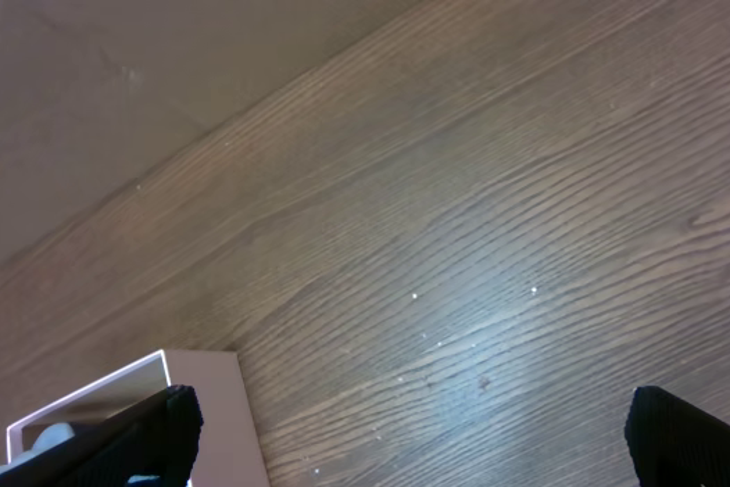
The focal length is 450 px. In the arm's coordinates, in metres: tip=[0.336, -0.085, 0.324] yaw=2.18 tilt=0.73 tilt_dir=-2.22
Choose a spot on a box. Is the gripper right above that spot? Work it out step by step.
Box: at (231, 469)
Where the gripper would land: (505, 378)
Gap right in the picture: about -0.243 m
Gap up in the picture: about -0.082 m
Picture right, in the arm's axes = (cos(yaw), sin(yaw)) = (cos(2.18), sin(2.18)) = (-0.572, 0.820)
Picture up, in the arm's axes = (-sin(yaw), cos(yaw)) = (-0.820, -0.572)
Move = gap right * picture right + gap up * picture up = -0.243 * (-0.572, 0.820) + (-0.082) * (-0.820, -0.572) = (0.206, -0.152) m
New position = tip + move = (0.336, -0.085) + (0.206, -0.152) = (0.542, -0.237) m
Distance to move = sqrt(0.206^2 + (-0.152)^2) = 0.256 m
Lined up (within 0.02 m)? 0.256 >= 0.02, so no
